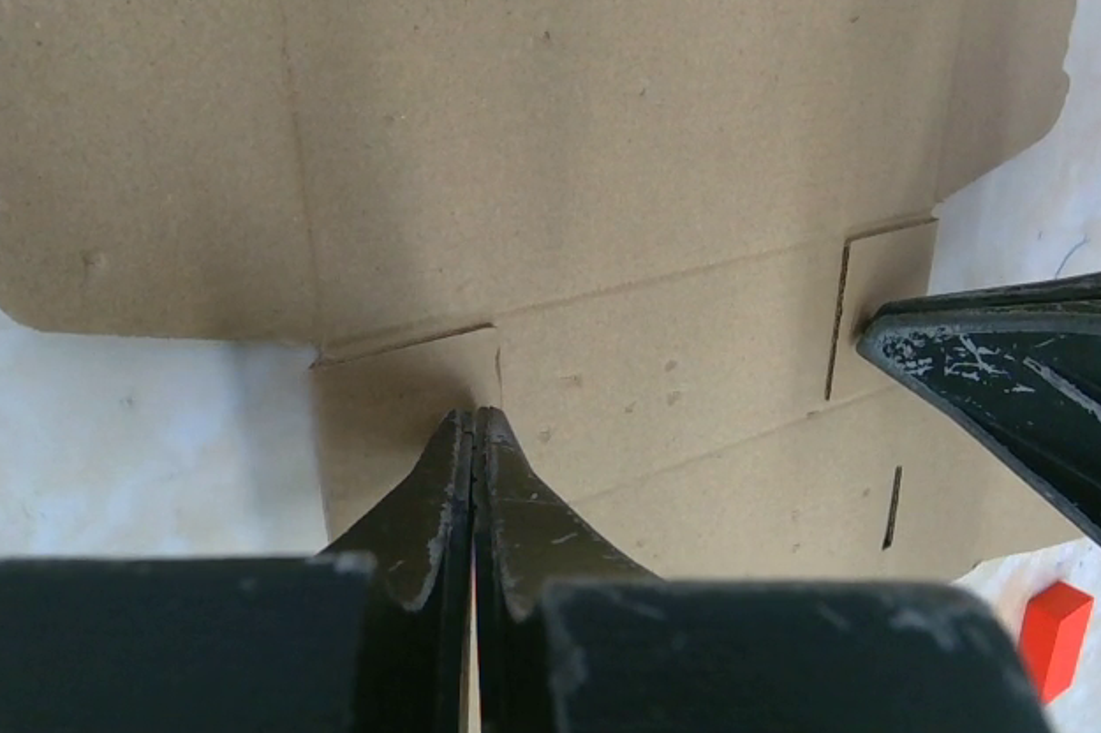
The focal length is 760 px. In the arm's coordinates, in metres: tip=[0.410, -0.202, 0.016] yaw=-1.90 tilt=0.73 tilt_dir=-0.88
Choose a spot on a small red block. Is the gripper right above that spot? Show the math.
Small red block: pixel (1059, 610)
Spot straight below the gripper: (460, 418)
Gap right in the image ≈ 0.273 m
Gap up in the image ≈ -0.133 m
Image right, in the arm's axes = (cos(yaw), sin(yaw)) = (cos(-1.90), sin(-1.90)) = (-0.323, -0.946)
Image up, in the arm's axes = (-sin(yaw), cos(yaw)) = (0.946, -0.323)
Move = gap right * image right + gap up * image up = 0.273 * (-0.323, -0.946) + (-0.133) * (0.946, -0.323) = (-0.214, -0.215) m
New position = tip + move = (0.410, -0.202) + (-0.214, -0.215) = (0.196, -0.417) m
Length of the move = sqrt((-0.214)^2 + (-0.215)^2) = 0.303 m
Lined up (within 0.02 m)? 0.303 >= 0.02, so no
